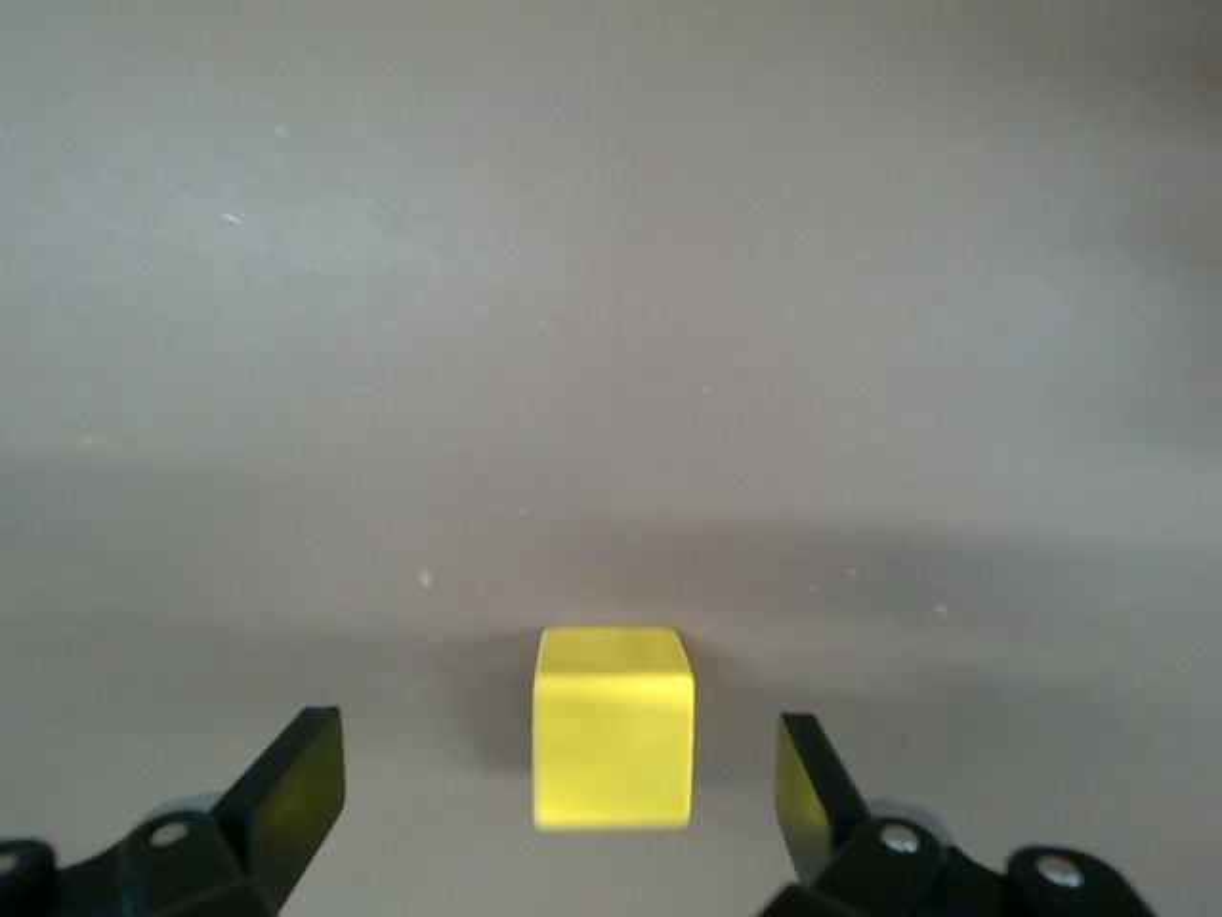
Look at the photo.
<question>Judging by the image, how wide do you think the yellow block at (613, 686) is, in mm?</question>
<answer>49</answer>
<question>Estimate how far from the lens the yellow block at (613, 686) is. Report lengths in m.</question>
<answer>0.226</answer>
